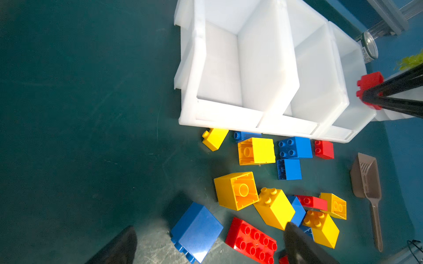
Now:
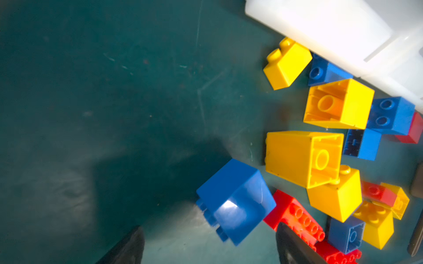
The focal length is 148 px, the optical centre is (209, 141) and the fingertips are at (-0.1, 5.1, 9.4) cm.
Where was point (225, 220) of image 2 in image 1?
[190, 248]
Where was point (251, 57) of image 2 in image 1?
[193, 137]
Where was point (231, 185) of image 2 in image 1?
[188, 221]
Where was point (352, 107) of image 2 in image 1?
[259, 152]
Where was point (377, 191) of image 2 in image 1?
[308, 201]
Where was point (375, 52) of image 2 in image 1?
[259, 122]
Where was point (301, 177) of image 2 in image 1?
[233, 204]
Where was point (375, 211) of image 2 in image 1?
[318, 217]
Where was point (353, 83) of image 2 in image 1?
[255, 139]
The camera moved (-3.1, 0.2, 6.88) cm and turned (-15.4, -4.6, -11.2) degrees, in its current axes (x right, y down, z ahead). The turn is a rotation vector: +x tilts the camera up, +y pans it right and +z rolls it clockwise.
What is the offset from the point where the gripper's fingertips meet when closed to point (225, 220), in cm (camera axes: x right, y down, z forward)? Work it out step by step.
In image 1: (190, 248)
Lens distortion: small
Without the rotation = (190, 248) rotated by (15.4, 4.6, 11.2) degrees = (190, 192)
Parallax in x = 190 - 225 = -35 px
Pixels from centre = 190 - 209 = -19 px
Depth = (focal length · move right - pixels from centre · move ahead) / parallax = (148 · (-3.1) - (-19) · 6.88) / (-35) = (-458.8 - (-130.72)) / (-35) = -328.08 / (-35) = 9.4 cm
Right of the camera ≈ 1.0 cm
Down from the camera ≈ 4.7 cm
From the fingertips = (right, down, depth) - fingertips = (1.0, 4.7, 9.4) - (-0.1, 5.1, 9.4) = (1.1, -0.4, 0.0) cm
If I closed now, would that point be between the fingertips? yes
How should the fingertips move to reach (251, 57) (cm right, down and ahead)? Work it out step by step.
In image 1: (193, 137)
Lens distortion: small
Without the rotation = (193, 137) rotated by (15.4, 4.6, 11.2) degrees = (210, 94)
Parallax in x = 210 - 251 = -41 px
Pixels from centre = 210 - 209 = 1 px
Depth = (focal length · move right - pixels from centre · move ahead) / parallax = (148 · (-3.1) - 1 · 6.88) / (-41) = (-458.8 - 6.88) / (-41) = -465.68 / (-41) = 11.4 cm
Right of the camera ≈ 3.2 cm
Down from the camera ≈ -6.0 cm
From the fingertips = (right, down, depth) - fingertips = (3.2, -6.0, 11.4) - (-0.1, 5.1, 9.4) = (3.3, -11.1, 2.0) cm
If I closed now, would that point be between the fingertips? no
